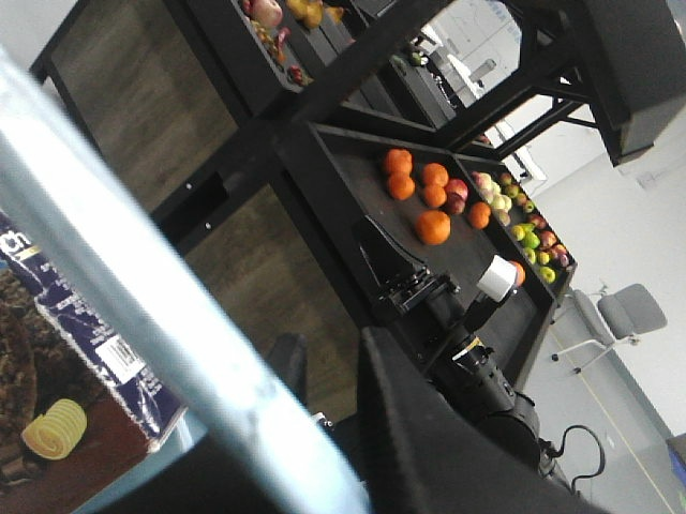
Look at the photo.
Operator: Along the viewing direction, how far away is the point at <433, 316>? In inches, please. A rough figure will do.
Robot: Its depth is about 21 in.
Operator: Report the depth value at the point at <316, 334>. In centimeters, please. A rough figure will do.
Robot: Approximately 120 cm.
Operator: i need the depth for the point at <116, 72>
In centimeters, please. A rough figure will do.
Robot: Estimated at 145 cm.
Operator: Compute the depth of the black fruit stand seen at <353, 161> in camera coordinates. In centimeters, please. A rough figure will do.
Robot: Close to 139 cm.
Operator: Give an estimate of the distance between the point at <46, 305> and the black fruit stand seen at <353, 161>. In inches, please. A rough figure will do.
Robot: Roughly 48 in in a straight line.
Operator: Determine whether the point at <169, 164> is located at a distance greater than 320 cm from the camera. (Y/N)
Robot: N
